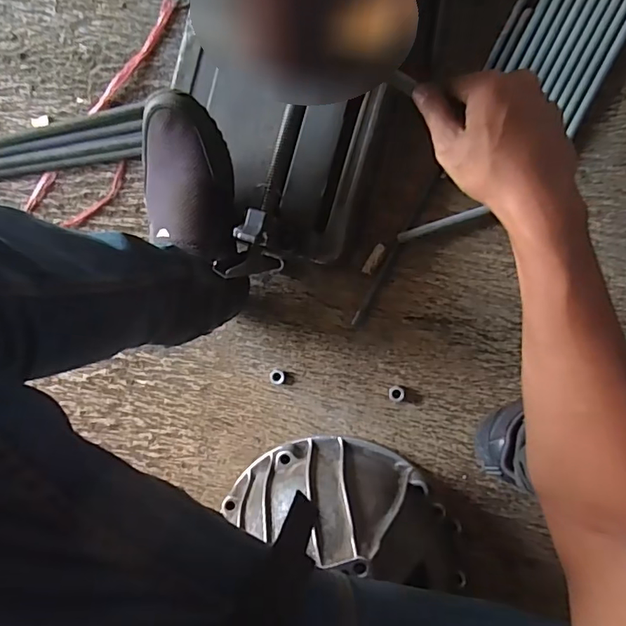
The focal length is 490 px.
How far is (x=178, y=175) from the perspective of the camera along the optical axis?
0.502 meters

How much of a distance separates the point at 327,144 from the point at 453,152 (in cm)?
25.6

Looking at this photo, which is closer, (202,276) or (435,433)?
(202,276)

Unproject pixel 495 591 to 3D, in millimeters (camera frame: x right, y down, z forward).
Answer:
(223, 341, 599)

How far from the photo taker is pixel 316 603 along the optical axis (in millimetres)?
314

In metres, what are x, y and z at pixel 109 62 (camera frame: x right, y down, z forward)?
(-0.278, -0.342, 0.671)

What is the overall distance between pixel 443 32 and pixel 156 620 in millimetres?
650

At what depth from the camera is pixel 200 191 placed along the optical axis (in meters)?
0.509

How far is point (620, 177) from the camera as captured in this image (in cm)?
58.0

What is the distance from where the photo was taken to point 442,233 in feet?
2.000

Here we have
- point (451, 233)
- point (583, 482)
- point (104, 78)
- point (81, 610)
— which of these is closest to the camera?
point (81, 610)

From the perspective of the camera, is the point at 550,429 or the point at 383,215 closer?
the point at 550,429

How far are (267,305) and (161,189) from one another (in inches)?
8.22

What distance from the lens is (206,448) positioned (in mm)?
681

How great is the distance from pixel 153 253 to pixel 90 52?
41.5cm

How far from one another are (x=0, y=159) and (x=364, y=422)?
608mm

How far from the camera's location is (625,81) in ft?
1.891

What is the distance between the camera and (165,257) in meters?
0.452

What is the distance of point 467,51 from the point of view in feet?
2.207

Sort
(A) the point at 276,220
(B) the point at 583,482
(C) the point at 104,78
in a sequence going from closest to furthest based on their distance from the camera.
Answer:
(B) the point at 583,482 → (A) the point at 276,220 → (C) the point at 104,78

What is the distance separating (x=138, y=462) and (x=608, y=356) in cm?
60.9

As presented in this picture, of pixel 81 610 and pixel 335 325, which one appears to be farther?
pixel 335 325

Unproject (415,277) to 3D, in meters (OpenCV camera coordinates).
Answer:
(0.130, -0.045, 0.620)
